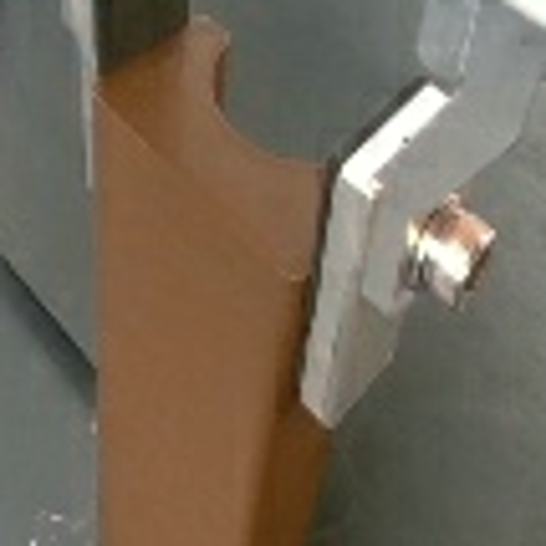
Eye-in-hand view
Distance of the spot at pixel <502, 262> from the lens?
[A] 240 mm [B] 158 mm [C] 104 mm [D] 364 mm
A

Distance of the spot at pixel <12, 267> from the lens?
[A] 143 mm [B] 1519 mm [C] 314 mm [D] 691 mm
C

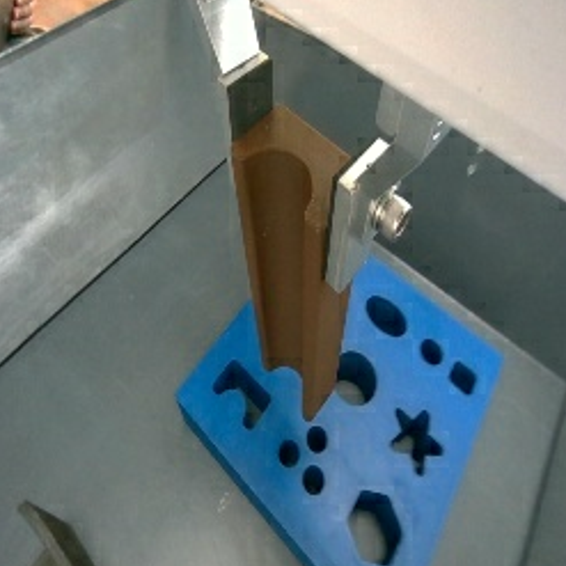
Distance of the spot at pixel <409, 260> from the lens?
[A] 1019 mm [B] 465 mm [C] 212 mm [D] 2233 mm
B

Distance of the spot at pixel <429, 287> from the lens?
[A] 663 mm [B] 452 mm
B

